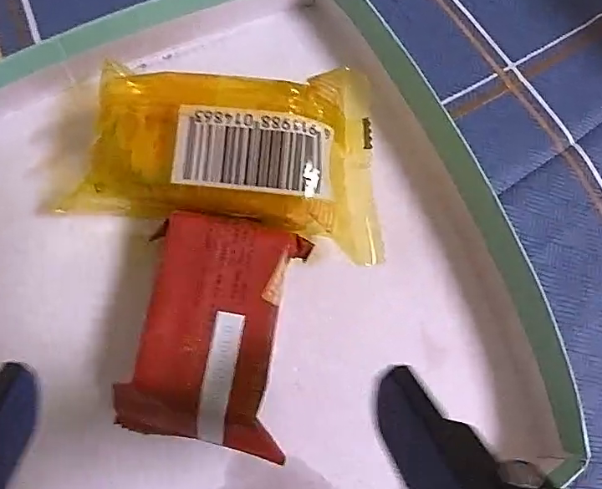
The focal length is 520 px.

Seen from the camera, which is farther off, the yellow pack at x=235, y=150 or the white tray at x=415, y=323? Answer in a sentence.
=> My answer is the white tray.
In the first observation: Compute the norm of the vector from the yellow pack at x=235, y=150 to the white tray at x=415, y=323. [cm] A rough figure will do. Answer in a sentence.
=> I'd say 9 centimeters.
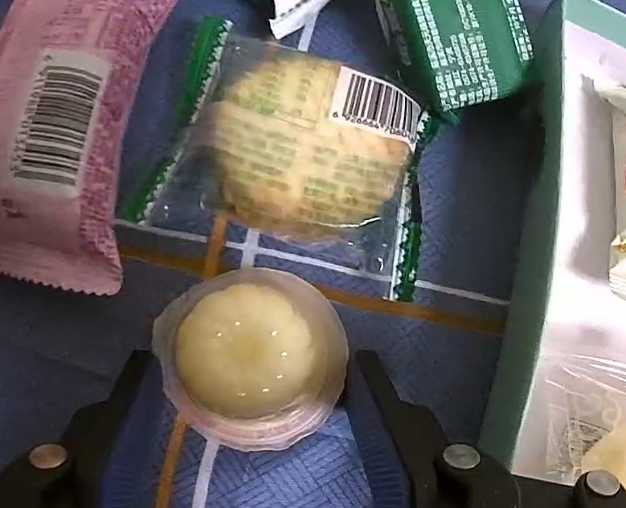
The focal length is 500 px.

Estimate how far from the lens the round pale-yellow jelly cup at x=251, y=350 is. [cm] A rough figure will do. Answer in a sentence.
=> I'd say 10 centimeters.
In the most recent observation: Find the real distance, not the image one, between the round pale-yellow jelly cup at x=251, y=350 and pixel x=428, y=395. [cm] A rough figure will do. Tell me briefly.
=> Around 5 centimeters, point to point.
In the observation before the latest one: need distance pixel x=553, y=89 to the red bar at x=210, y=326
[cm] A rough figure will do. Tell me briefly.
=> Just about 20 centimeters.
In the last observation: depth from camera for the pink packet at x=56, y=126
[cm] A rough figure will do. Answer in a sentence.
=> That's 11 centimeters.
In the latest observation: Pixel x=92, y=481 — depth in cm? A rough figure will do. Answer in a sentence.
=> The camera is 7 centimeters from pixel x=92, y=481.
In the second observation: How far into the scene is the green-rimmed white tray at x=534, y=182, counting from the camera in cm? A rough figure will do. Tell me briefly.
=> About 13 centimeters.
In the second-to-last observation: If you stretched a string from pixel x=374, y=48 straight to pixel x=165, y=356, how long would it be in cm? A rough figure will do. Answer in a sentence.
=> My estimate is 15 centimeters.
